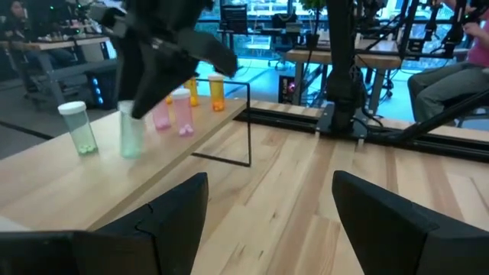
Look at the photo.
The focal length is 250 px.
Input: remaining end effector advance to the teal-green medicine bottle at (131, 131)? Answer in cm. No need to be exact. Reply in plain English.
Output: 16 cm along the approach axis.
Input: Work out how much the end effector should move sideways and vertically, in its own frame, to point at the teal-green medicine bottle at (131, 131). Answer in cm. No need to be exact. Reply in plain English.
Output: Go 14 cm to the left and 3 cm down.
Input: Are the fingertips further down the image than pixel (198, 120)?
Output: Yes.
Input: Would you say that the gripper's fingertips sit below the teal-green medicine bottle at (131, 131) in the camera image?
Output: Yes.
